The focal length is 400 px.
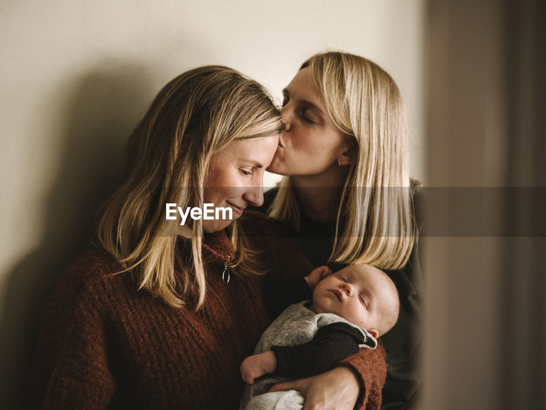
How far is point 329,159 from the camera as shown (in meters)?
1.09

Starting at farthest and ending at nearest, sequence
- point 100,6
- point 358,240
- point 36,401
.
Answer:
1. point 358,240
2. point 100,6
3. point 36,401

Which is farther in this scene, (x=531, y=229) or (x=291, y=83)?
(x=291, y=83)

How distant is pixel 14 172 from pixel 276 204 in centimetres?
73

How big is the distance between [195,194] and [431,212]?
711mm

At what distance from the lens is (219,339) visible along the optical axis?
2.78ft

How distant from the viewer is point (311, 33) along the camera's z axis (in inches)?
55.8

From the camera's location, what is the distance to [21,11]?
0.74 meters

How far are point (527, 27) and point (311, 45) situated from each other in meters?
0.66

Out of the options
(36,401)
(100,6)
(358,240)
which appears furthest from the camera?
(358,240)

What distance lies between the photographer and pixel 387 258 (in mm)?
1114

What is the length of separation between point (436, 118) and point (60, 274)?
1009 millimetres

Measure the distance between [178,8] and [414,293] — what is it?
3.24 ft

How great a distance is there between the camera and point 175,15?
40.7 inches

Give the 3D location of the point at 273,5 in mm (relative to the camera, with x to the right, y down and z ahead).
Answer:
(-1, -630, 1287)

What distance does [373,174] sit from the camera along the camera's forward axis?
1.11m

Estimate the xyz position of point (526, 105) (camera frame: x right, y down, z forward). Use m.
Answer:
(0.57, -0.22, 0.95)

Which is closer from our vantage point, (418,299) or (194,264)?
(194,264)

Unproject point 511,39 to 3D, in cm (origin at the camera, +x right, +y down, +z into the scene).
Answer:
(56, -39, 98)

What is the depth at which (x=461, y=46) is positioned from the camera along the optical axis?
1085 mm

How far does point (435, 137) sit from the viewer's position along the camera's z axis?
3.70 feet

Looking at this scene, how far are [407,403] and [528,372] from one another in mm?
342

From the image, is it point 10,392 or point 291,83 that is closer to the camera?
point 10,392
